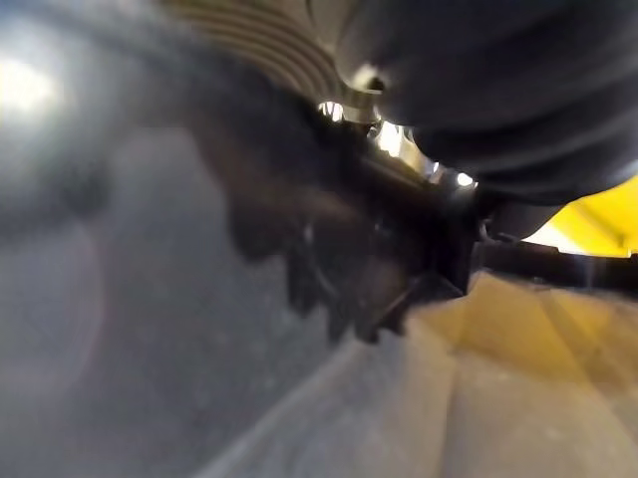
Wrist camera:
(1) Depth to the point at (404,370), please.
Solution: approximately 9.9 centimeters
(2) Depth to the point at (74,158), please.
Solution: approximately 7.0 centimeters
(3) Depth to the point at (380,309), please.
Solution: approximately 12.3 centimeters
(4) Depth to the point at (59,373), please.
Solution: approximately 6.4 centimeters
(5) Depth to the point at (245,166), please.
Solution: approximately 10.5 centimeters
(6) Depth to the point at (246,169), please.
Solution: approximately 10.6 centimeters
